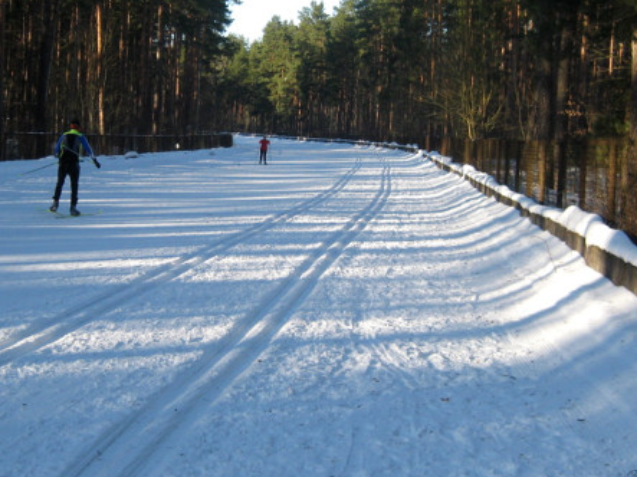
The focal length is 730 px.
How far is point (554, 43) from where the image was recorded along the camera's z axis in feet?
78.0

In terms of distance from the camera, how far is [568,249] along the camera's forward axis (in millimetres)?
9878

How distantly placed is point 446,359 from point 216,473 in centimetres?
279

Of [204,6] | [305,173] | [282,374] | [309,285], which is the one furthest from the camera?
[204,6]

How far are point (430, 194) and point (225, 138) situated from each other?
43719 millimetres

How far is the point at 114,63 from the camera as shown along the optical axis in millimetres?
48587

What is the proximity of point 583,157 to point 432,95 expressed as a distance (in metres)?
45.9

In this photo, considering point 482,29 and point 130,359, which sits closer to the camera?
point 130,359

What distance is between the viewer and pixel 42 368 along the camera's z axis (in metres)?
5.51

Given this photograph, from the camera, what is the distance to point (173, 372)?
550 centimetres

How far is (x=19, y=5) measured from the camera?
150 ft

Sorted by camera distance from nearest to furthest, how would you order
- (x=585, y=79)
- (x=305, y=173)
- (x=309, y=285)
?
1. (x=309, y=285)
2. (x=305, y=173)
3. (x=585, y=79)

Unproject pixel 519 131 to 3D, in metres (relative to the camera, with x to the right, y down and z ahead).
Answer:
(11.93, -6.39, 43.39)

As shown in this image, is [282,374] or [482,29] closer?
[282,374]

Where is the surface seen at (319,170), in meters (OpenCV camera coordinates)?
(0.07, -3.41, 36.11)

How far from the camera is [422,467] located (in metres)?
4.16

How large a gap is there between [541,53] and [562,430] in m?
20.2

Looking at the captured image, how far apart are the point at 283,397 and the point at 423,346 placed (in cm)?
184

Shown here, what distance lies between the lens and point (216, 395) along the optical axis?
508 centimetres

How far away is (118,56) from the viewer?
170ft

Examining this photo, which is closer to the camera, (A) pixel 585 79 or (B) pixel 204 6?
(A) pixel 585 79

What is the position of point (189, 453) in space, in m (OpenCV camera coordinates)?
(-0.72, 1.18, 4.16)

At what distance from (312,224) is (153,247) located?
13.9ft
